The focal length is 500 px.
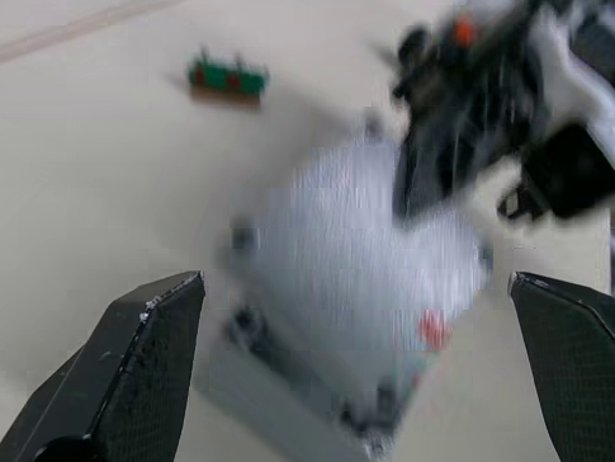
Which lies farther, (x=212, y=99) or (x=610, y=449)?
(x=212, y=99)

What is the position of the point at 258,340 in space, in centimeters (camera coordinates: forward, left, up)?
(15.9, 1.6, -3.5)

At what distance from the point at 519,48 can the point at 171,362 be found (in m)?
0.201

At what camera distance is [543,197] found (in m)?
0.222

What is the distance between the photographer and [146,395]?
0.225 feet

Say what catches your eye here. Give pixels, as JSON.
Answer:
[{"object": "box", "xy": [349, 325]}]

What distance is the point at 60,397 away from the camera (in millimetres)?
60

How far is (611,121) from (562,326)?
0.168 meters

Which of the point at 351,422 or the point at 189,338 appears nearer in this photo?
the point at 189,338

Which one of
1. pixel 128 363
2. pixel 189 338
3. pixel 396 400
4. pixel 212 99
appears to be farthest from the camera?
pixel 212 99

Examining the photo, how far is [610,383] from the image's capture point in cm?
6.7

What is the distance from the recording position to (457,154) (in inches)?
7.65

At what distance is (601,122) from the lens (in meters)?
0.209

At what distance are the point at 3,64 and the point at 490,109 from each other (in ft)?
0.802

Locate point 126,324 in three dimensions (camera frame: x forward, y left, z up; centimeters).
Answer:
(7.1, 2.6, -1.3)

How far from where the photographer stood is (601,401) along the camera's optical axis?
0.069 metres

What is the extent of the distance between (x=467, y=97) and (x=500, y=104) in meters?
0.021

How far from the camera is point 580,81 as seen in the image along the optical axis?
8.39 inches
